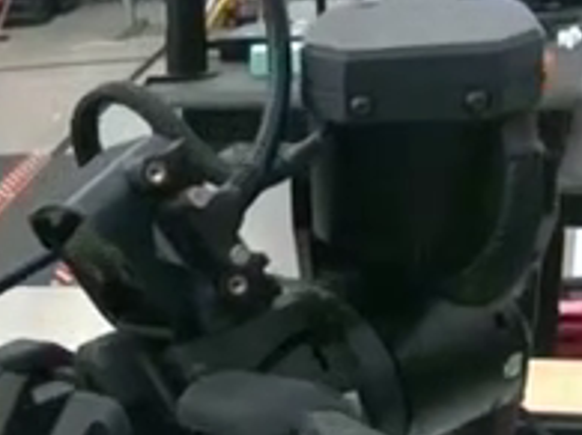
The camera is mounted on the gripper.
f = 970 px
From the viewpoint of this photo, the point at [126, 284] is 24.5 cm away.
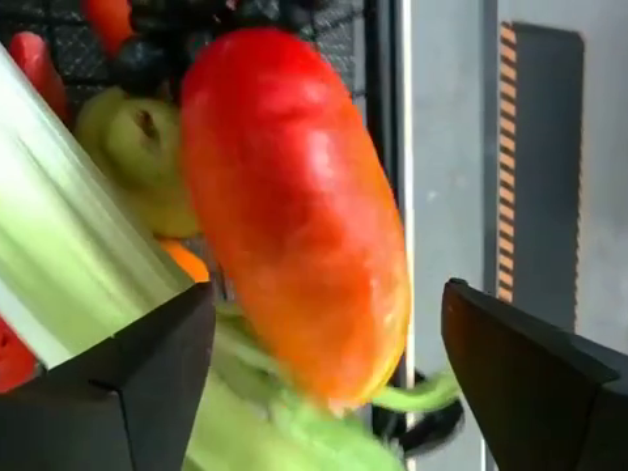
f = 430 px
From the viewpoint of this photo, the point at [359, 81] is 29.6 cm away.
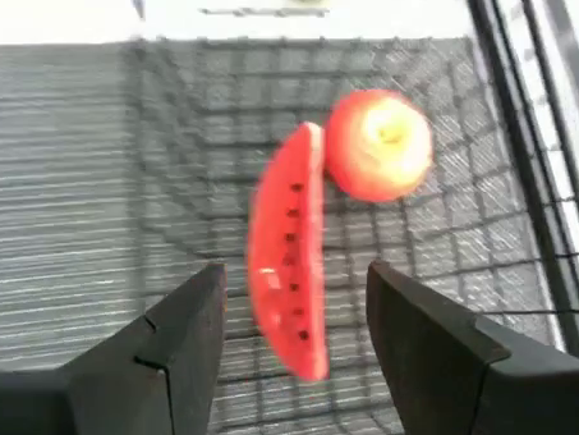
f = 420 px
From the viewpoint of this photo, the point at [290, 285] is 25.6 cm away.
